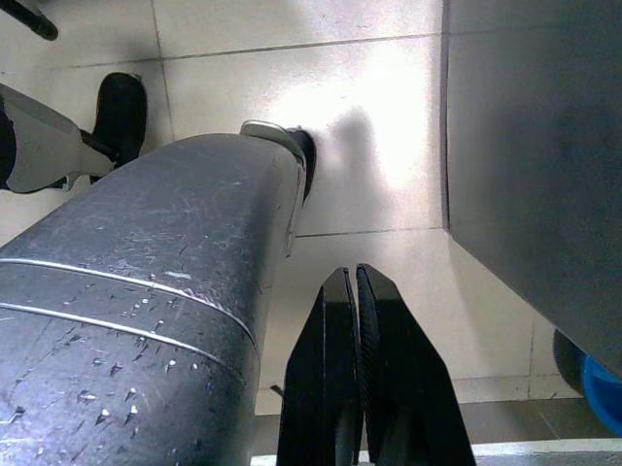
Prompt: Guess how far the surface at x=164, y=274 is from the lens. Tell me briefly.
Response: Looks like 9 cm.

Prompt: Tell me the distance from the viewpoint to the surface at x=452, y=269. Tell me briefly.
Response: I'd say 64 cm.

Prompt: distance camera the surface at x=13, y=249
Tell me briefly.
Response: Maybe 9 cm.

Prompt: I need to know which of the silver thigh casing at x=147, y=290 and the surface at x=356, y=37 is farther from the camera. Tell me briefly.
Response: It would be the surface at x=356, y=37.

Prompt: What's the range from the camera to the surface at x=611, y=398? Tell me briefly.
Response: Close to 59 cm.

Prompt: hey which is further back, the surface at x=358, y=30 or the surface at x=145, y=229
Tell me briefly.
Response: Probably the surface at x=358, y=30.

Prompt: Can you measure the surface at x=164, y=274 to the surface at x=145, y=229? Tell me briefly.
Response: Straight line: 2 cm.

